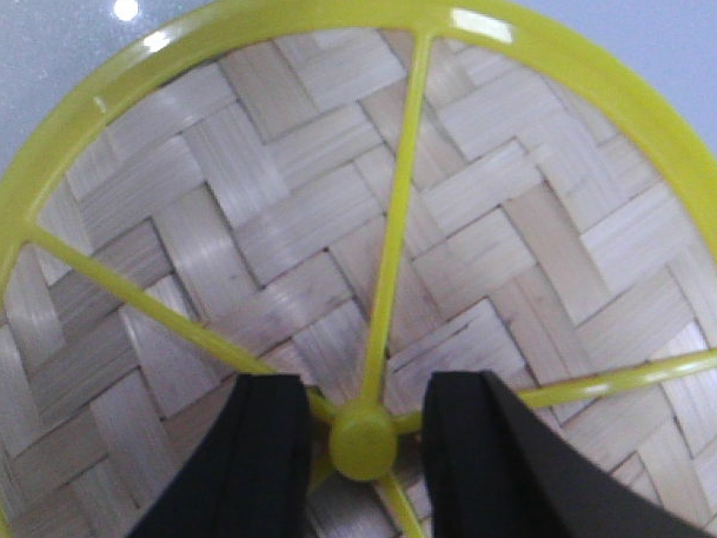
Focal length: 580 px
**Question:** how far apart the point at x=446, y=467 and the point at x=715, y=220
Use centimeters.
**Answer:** The estimated distance from the point at x=715, y=220 to the point at x=446, y=467 is 10.3 centimeters.

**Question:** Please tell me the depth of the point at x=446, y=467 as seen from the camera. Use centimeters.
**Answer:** The camera sees the point at x=446, y=467 at a depth of 9.2 centimeters.

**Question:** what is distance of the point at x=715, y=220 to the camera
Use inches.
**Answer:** The estimated depth of the point at x=715, y=220 from the camera is 5.8 inches.

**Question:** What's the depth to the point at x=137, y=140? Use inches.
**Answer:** The camera sees the point at x=137, y=140 at a depth of 5.6 inches.

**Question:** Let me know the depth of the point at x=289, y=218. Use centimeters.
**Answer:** The point at x=289, y=218 lies at roughly 13.5 centimeters from the camera.

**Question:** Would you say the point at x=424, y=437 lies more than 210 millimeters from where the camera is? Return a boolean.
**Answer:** false

